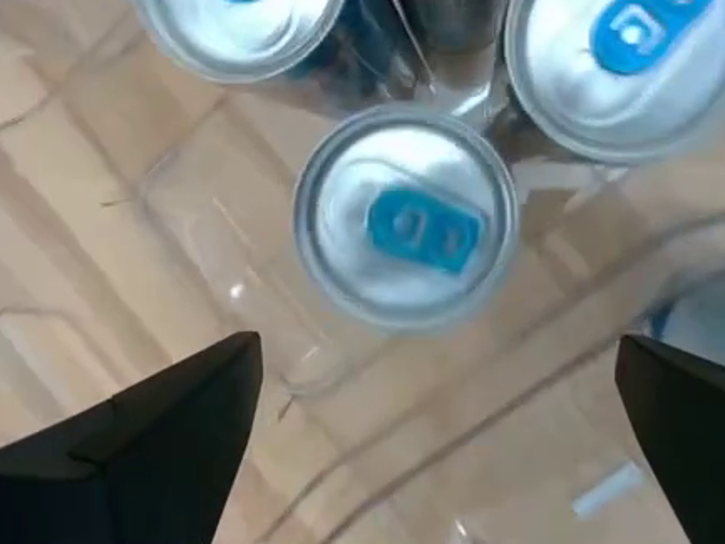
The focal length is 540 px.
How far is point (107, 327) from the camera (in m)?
0.292
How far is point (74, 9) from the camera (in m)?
0.262
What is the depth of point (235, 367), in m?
0.091
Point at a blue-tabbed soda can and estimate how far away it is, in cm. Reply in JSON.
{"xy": [277, 19], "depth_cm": 12.0}
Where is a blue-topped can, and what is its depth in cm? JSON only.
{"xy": [407, 198], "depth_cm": 14.7}
